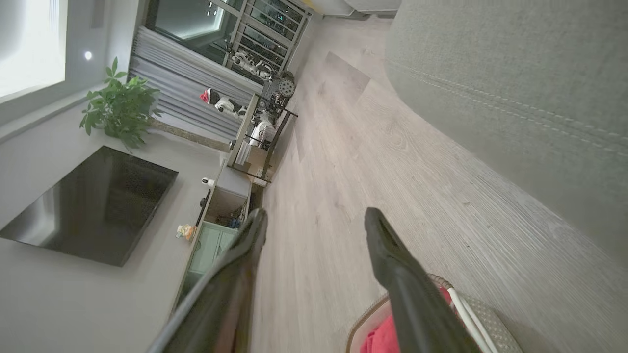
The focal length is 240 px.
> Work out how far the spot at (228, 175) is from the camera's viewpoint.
2.52 m from the camera.
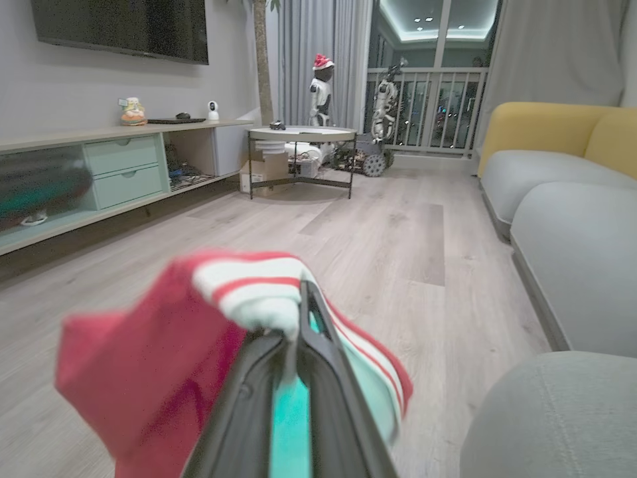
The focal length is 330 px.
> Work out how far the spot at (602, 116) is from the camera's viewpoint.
2.36 m from the camera.
